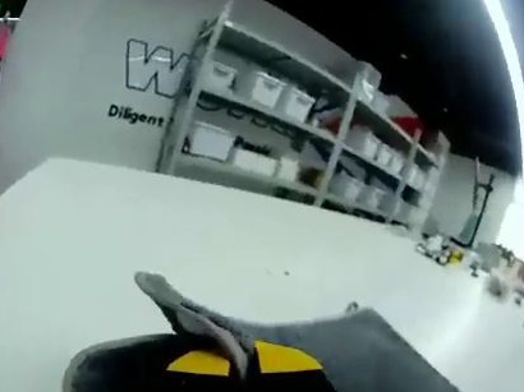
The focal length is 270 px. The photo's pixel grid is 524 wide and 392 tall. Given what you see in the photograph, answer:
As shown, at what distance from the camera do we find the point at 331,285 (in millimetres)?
437

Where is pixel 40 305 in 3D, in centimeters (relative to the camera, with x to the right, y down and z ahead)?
(-19.4, 9.2, 16.4)

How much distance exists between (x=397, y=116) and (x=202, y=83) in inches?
137.74

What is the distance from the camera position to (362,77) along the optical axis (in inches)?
101.09

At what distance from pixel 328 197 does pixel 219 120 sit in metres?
1.38

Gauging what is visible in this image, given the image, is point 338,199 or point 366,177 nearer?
point 338,199

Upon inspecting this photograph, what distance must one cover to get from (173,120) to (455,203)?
547.2 centimetres

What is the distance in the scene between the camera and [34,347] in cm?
12.3

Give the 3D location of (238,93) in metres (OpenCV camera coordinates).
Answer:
(-0.182, -0.854, 2.146)

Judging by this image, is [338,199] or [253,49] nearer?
[253,49]

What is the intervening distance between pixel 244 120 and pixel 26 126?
211.4 cm

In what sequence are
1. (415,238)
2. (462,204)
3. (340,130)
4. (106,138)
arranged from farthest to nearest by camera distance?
(462,204), (340,130), (106,138), (415,238)

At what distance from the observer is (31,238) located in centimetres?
24.9

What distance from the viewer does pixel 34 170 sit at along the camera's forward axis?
0.48 m

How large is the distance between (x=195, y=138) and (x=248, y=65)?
39.65 inches

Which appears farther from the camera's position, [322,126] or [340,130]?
[322,126]

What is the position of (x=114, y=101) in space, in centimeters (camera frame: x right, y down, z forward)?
(-127.1, -87.2, 204.3)

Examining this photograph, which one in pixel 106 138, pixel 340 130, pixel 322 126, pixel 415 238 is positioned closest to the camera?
pixel 415 238

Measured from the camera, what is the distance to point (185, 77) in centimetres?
230.3

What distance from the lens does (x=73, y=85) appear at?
1.78 meters

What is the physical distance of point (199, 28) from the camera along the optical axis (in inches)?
87.37

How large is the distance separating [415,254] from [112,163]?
2404 millimetres

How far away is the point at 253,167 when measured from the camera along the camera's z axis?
2.54m
